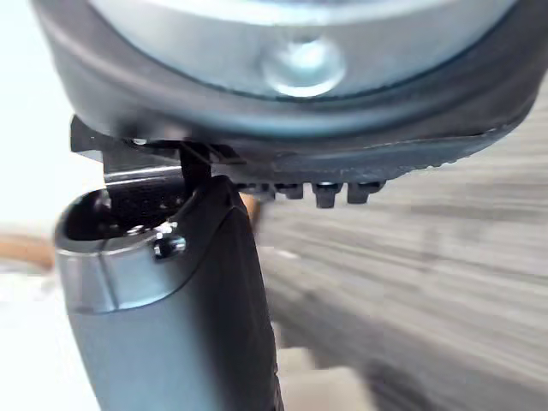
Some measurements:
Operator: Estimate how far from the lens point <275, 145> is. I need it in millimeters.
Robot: Its depth is about 64 millimeters.
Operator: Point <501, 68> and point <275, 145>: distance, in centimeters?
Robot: Around 5.2 centimeters.
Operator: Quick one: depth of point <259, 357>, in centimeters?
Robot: It's about 7.5 centimeters away.
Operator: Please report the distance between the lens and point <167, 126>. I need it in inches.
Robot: I'd say 2.3 inches.
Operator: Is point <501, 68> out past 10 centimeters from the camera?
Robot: No
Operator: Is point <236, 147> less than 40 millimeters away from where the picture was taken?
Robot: No
